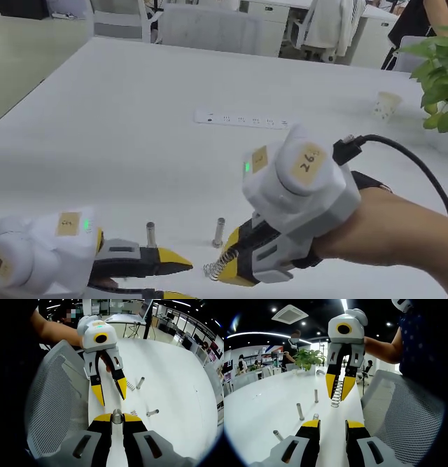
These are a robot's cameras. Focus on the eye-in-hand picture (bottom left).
The camera is separated from the pin near x=140, y=382 by 226 mm.
The distance between the lens and the surface at x=161, y=422 is 183 mm.
The depth of the coil near x=118, y=416 is 113 mm.
The camera sees the surface at x=61, y=392 at a depth of 183 mm.
In this photo, of the surface at x=80, y=390 and the surface at x=151, y=400, the one closer to the camera is the surface at x=151, y=400.
As the crow flies, the pin near x=140, y=382 to the coil near x=118, y=416 is 146 mm.
In camera coordinates, the surface at x=106, y=387 has a depth of 262 mm.
